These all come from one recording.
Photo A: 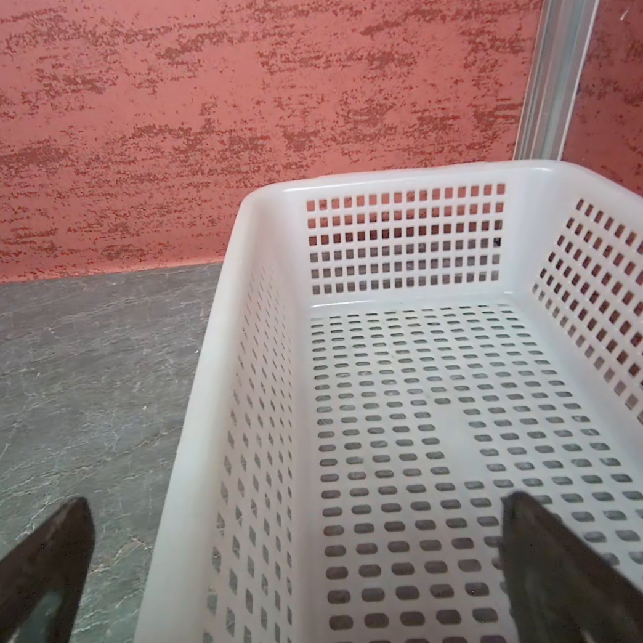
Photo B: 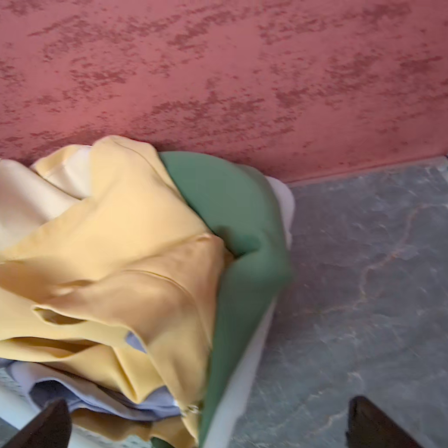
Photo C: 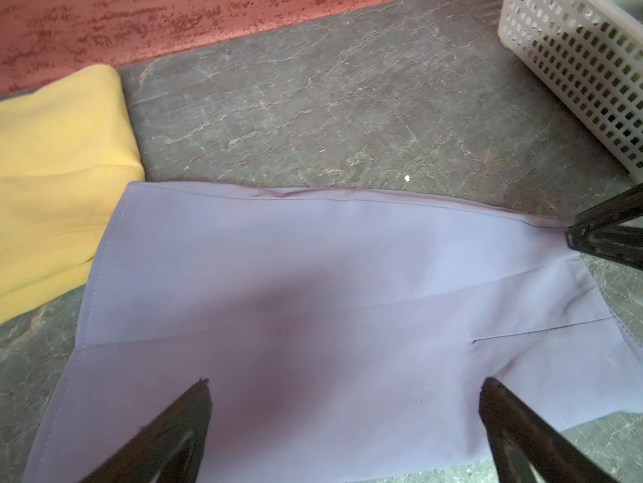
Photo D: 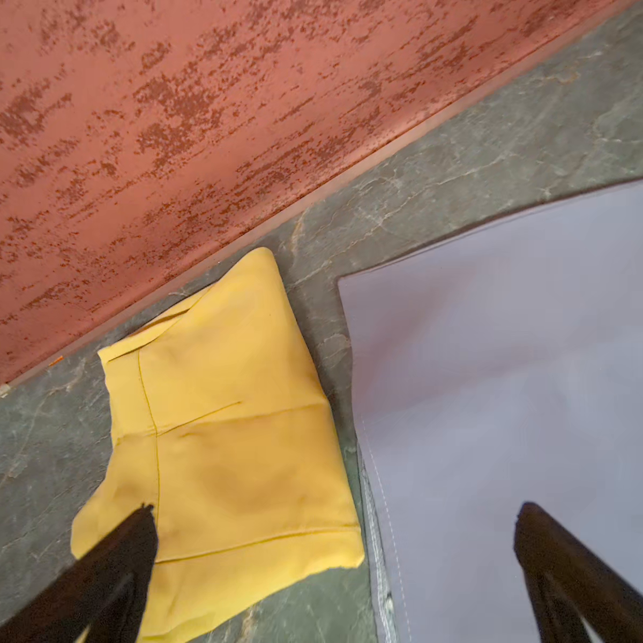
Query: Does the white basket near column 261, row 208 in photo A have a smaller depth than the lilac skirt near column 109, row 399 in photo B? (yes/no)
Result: No
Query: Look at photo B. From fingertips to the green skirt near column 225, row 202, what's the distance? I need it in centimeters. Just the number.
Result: 19.2
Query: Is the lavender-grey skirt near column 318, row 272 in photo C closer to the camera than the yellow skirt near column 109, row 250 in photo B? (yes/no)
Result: Yes
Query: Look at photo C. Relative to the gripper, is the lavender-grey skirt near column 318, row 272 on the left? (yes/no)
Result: Yes
